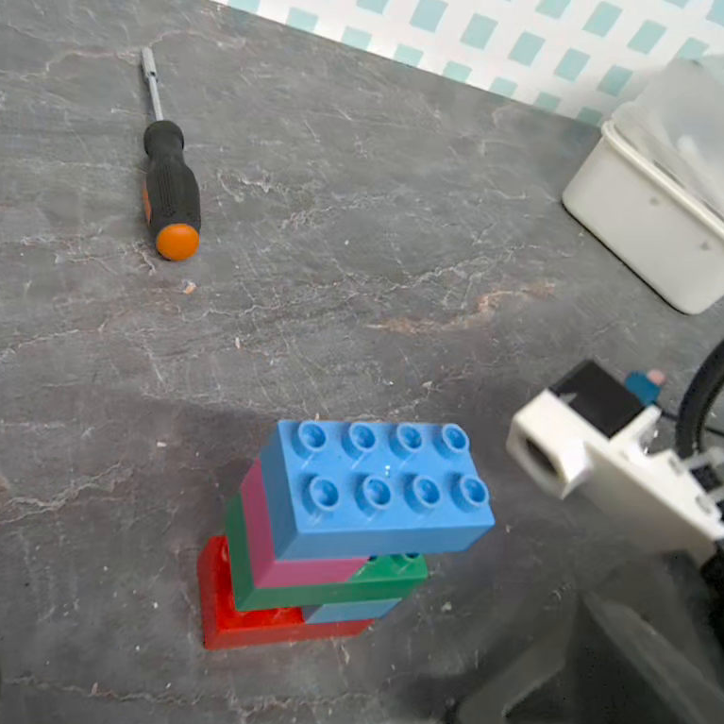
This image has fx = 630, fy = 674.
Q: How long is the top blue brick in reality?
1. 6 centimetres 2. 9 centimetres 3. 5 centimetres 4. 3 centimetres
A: 1. 6 centimetres
